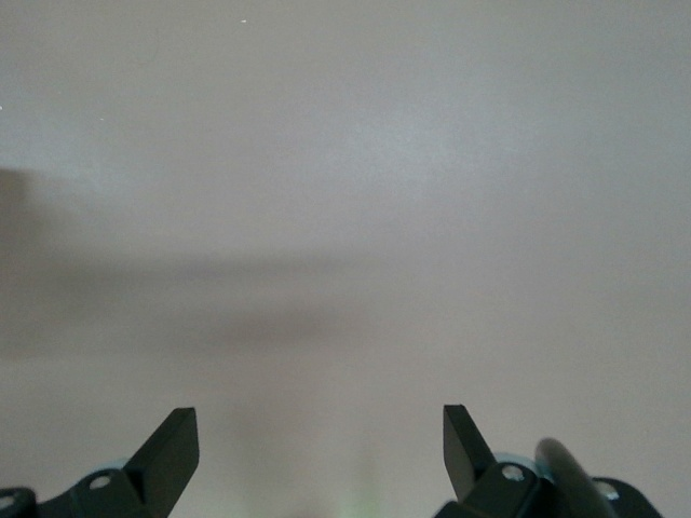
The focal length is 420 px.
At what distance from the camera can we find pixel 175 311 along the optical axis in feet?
2.08

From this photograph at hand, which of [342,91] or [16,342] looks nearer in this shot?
[342,91]

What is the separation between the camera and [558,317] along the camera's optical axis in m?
0.63

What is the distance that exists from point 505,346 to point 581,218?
22.1 centimetres

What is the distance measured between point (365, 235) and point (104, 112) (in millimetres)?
414

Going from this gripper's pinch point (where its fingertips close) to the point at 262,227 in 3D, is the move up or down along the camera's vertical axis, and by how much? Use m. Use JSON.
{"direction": "up", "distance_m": 0.109}

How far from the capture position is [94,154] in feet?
1.97

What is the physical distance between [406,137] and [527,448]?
0.52 m

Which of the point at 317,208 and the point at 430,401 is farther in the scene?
the point at 430,401

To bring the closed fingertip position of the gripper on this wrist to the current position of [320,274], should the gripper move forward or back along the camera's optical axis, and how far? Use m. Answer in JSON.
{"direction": "forward", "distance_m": 0.461}

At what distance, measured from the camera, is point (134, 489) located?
0.10 metres

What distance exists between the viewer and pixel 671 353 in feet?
2.10

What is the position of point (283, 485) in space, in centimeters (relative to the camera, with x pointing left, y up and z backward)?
(10.6, -36.6, -67.7)

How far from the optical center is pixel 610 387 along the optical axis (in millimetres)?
648

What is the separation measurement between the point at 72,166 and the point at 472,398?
0.69 m

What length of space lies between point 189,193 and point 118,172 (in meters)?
0.11

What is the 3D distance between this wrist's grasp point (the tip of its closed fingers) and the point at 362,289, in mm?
465

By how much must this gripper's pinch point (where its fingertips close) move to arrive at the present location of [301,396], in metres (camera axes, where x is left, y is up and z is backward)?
(0.062, -0.153, -0.490)

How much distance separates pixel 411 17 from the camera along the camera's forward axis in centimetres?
57.1

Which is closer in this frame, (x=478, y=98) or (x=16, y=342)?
(x=478, y=98)

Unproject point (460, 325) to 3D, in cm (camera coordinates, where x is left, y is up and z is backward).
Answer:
(-17.0, -9.8, -63.5)

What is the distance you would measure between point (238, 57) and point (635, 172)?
59.1cm

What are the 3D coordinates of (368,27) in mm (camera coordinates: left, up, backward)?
(-28, 322, -573)

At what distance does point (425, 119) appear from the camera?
590 mm

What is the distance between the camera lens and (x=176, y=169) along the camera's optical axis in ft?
1.98
